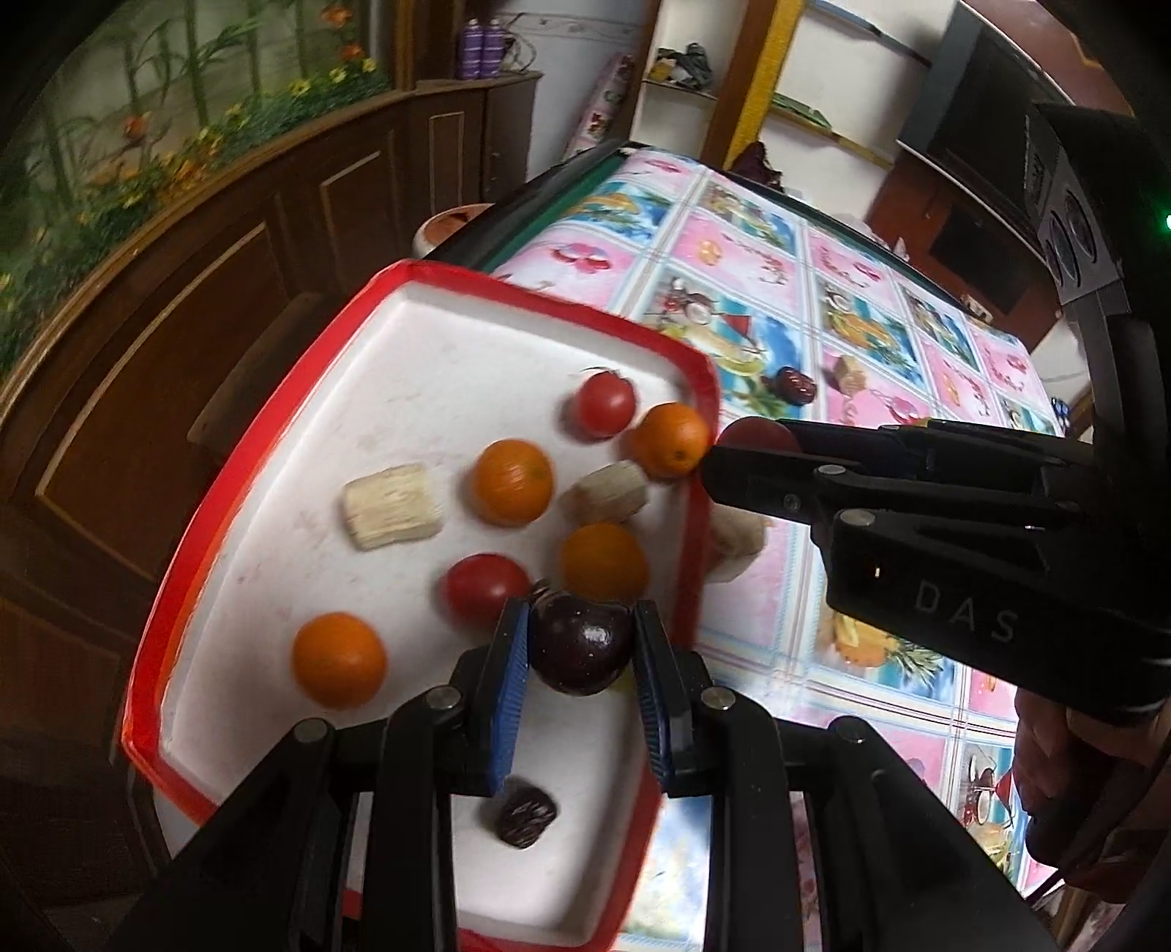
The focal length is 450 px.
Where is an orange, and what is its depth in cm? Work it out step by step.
Position in the image: (511, 482)
Edge pixels: (465, 483), (555, 483)
Apparent size = 555 - 465 = 90 px
Physical size ~ 3.5 cm
Distance from the camera = focal length * physical size / apparent size = 450 * 3.5 / 90 = 17.5 cm
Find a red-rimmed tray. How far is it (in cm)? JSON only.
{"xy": [239, 477], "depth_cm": 15.3}
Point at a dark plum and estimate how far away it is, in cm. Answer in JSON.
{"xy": [580, 646], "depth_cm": 10.8}
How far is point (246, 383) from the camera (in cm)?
53.9
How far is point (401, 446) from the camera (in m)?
0.198
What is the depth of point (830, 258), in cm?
42.7
